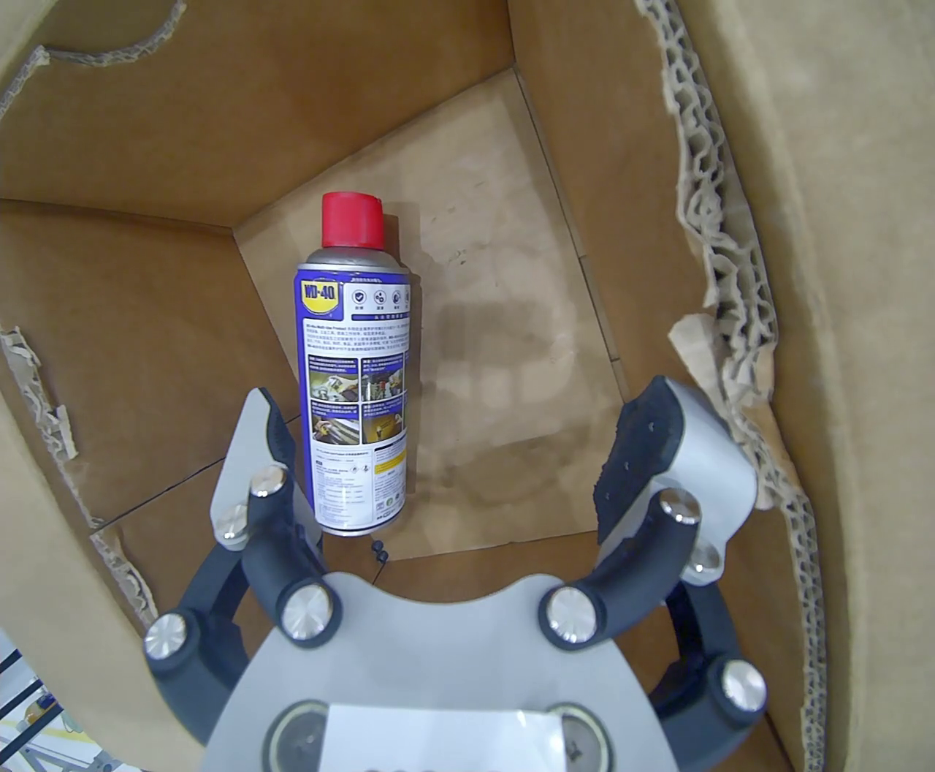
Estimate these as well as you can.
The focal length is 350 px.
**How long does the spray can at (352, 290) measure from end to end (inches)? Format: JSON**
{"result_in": 7.6}

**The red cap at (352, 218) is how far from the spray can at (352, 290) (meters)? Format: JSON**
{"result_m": 0.040}

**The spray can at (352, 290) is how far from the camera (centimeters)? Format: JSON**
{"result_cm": 17.3}

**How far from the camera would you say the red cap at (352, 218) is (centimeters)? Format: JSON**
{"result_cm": 18.0}

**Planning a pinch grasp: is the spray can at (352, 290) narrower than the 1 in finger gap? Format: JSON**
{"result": false}

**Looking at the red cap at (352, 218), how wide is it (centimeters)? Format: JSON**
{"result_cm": 3.1}

